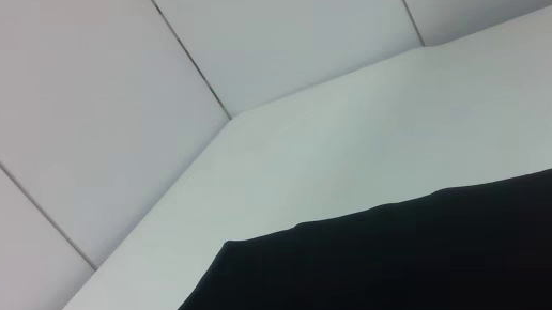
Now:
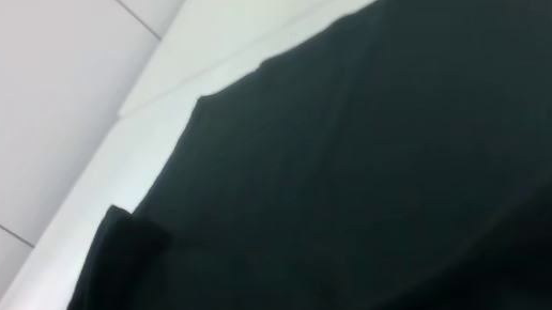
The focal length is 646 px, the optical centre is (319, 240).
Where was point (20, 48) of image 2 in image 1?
out of view
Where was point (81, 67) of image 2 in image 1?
out of view
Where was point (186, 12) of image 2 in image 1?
[130, 246]
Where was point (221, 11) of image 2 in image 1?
[167, 276]
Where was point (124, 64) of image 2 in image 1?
[44, 293]
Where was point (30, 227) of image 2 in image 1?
out of view
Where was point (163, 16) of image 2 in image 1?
[103, 241]
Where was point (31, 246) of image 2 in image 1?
out of view
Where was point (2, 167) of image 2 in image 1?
out of view
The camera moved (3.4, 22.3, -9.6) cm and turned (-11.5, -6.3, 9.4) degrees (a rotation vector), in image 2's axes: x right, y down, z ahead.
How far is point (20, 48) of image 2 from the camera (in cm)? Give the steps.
In image 1: out of view, so can't triangulate
Estimated depth ≈ 93.9 cm
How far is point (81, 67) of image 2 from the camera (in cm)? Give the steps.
In image 1: out of view, so can't triangulate
Estimated depth ≈ 99.7 cm
